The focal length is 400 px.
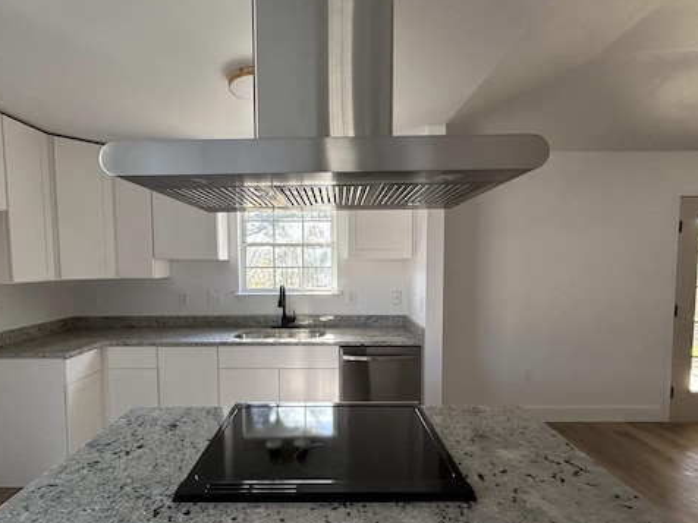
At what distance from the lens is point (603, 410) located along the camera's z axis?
3699mm

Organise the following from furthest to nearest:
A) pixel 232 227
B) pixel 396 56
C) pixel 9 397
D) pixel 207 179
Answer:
pixel 232 227, pixel 9 397, pixel 396 56, pixel 207 179

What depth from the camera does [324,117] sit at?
3.65ft

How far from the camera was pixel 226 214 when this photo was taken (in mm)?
3461

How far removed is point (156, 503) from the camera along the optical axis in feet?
3.02

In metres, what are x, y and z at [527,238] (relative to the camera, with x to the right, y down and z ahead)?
(1.57, -0.19, 3.68)

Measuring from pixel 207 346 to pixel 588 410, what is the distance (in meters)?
3.40

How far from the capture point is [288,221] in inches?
144

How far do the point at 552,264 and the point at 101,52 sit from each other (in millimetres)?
3594

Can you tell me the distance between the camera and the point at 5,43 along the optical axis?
1.74 meters

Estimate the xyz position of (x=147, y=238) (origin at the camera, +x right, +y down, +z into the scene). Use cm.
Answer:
(-166, -18, 325)

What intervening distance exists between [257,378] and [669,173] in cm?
393

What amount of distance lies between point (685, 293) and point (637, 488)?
194 cm

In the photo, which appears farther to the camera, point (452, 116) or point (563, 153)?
point (563, 153)

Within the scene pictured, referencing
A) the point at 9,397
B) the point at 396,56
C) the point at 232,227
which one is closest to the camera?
the point at 396,56

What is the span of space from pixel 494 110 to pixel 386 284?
161cm

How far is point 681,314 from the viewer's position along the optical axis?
12.2ft

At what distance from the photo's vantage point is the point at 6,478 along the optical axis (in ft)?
8.14

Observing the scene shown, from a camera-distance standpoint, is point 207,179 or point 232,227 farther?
point 232,227

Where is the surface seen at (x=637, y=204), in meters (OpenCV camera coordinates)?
(2.52, -0.49, 3.72)

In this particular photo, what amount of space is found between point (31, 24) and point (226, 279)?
2275 millimetres

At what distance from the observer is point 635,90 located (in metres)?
3.04

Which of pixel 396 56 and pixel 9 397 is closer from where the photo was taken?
pixel 396 56
